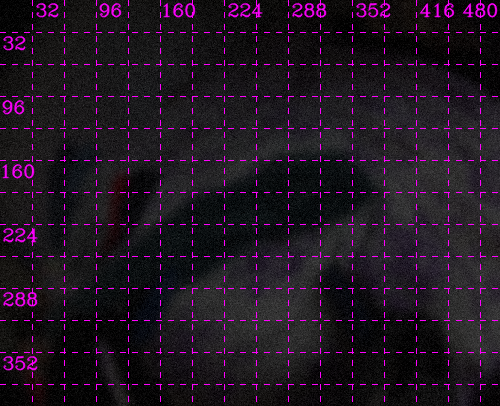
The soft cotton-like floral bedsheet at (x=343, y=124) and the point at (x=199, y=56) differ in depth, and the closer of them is the soft cotton-like floral bedsheet at (x=343, y=124).
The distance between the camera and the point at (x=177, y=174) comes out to 0.329 metres.
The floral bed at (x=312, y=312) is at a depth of 0.090 metres.
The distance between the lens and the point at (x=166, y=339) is 0.119 metres.
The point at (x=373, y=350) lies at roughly 0.041 metres from the camera.
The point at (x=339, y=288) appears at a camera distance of 0.082 metres.
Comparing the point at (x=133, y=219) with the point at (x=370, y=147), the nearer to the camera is the point at (x=370, y=147).
